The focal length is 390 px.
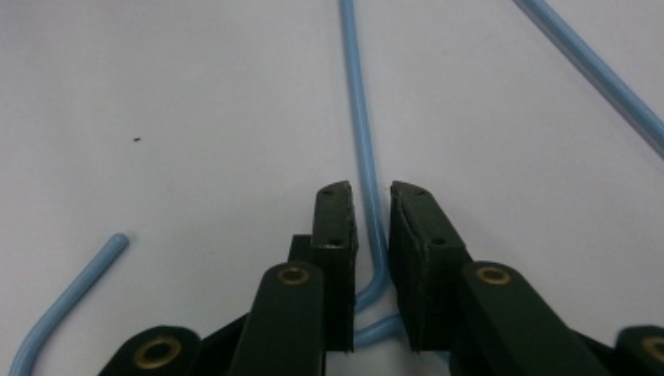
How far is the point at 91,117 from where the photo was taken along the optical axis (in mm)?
130

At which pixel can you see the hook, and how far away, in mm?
(52,316), 105 mm

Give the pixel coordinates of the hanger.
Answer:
(366, 156)

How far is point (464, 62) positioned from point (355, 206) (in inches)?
2.68

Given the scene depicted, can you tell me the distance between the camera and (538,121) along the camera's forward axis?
0.121 meters

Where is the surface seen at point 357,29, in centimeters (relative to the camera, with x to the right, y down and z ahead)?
(0.9, -5.7, 13.9)

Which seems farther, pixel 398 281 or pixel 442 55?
pixel 442 55

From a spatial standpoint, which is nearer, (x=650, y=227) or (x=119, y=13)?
(x=650, y=227)

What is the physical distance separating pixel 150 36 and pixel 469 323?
142 mm

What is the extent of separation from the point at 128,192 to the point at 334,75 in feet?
0.248

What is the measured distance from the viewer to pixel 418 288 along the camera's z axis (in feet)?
0.240

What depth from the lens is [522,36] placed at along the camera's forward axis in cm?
13.4

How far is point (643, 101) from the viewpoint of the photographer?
4.80 inches

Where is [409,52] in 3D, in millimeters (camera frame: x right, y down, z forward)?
(27, -47, 134)

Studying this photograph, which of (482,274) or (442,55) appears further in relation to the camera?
(442,55)

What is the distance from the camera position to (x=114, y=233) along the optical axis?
0.114m

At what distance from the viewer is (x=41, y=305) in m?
0.107

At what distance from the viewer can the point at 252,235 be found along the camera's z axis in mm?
112

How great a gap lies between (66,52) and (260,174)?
0.293 ft
